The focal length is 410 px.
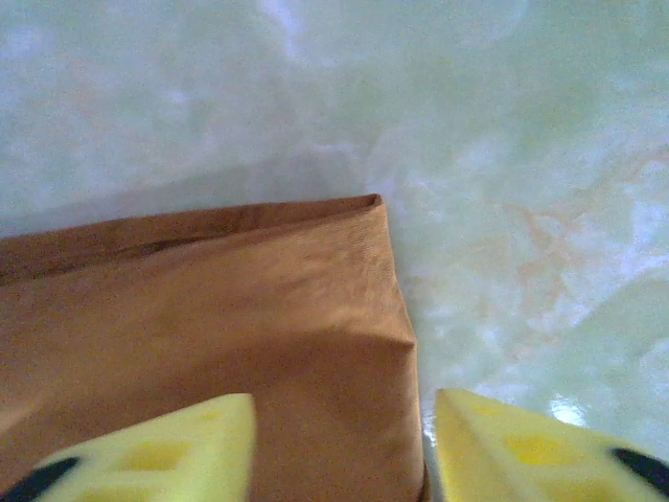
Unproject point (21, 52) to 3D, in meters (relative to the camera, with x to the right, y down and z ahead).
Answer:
(-0.144, -0.090, 0.184)

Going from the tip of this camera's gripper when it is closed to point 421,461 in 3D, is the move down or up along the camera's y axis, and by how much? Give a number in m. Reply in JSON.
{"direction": "down", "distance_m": 0.053}

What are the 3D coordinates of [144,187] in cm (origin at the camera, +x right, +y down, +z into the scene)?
(-8.6, -2.9, 18.2)

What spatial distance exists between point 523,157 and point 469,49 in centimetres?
4.3

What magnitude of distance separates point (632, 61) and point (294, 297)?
14.9cm

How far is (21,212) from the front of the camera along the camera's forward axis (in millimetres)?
198

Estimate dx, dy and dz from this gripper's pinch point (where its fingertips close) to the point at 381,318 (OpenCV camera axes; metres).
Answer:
(0.016, -0.009, 0.074)

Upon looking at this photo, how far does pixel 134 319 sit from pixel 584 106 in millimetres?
202

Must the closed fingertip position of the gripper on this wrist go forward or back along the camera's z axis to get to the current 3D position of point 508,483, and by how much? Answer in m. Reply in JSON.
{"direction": "back", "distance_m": 0.037}

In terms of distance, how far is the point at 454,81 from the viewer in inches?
5.83

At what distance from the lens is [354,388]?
0.575 ft

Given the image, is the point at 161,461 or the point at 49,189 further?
the point at 49,189

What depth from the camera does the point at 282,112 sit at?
163 millimetres

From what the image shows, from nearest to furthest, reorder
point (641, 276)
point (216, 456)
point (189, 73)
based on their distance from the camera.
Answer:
point (216, 456) < point (641, 276) < point (189, 73)

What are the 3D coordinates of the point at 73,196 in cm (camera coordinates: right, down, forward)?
(-12.4, -2.6, 19.0)

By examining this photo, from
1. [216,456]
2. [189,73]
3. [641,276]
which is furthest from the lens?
[189,73]

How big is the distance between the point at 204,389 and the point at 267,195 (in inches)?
3.71

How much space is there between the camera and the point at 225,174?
0.566 ft

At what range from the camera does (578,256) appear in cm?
14.9

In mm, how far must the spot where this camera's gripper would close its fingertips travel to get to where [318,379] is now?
87

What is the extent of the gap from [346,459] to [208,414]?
12.0 centimetres

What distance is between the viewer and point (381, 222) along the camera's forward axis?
0.16 metres

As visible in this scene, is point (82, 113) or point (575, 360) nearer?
point (575, 360)

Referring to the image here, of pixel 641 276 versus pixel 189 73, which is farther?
pixel 189 73

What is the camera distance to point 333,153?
0.16 meters

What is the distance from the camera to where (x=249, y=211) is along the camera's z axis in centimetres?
17.2

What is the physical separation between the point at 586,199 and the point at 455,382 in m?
0.09
